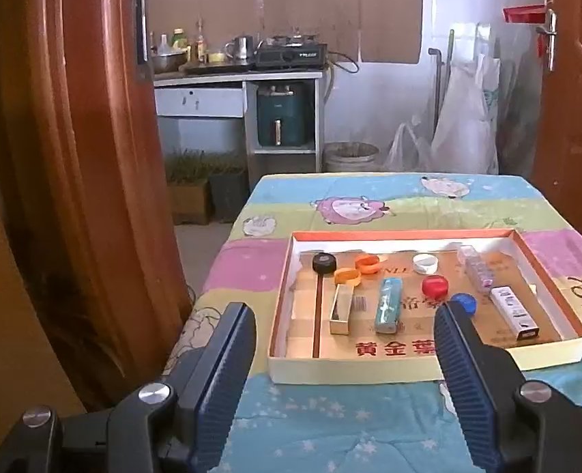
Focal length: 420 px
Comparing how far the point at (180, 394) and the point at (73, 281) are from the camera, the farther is the point at (73, 281).
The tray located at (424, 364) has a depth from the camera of 331mm.
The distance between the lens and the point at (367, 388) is 345mm.
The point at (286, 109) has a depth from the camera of 1880mm.
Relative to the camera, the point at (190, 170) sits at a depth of 2108mm.
